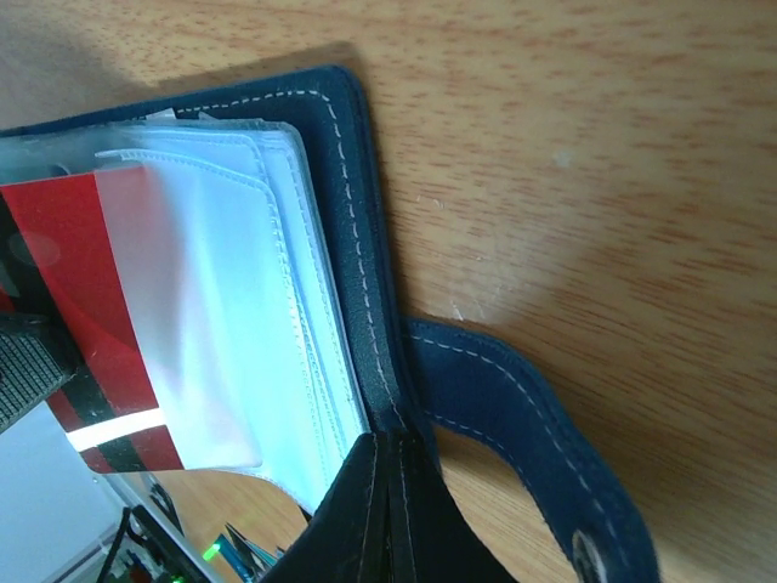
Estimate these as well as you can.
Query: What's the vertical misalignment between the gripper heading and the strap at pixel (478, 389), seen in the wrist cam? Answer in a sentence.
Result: The strap at pixel (478, 389) is 2.5 cm up.
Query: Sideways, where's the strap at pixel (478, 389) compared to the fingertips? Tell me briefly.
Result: 1.4 cm to the right or so.
